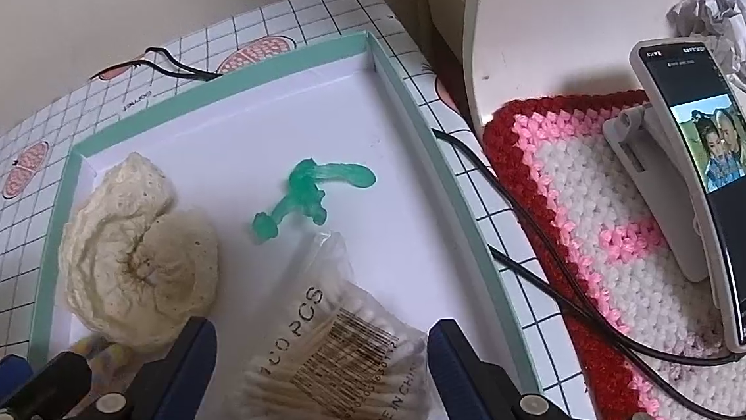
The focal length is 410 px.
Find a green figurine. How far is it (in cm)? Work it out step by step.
Position in the image: (304, 196)
Opposite edges: (255, 236), (348, 164)
Size in the image = √((348 - 255)² + (236 - 164)²) = 118 px
Physical size ≈ 5.8 cm
Depth = focal length · physical size / size in the image = 410 · 5.8 / 118 = 20.2 cm
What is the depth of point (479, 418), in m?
0.075
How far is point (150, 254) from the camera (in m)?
0.186
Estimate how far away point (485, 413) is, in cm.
7.3
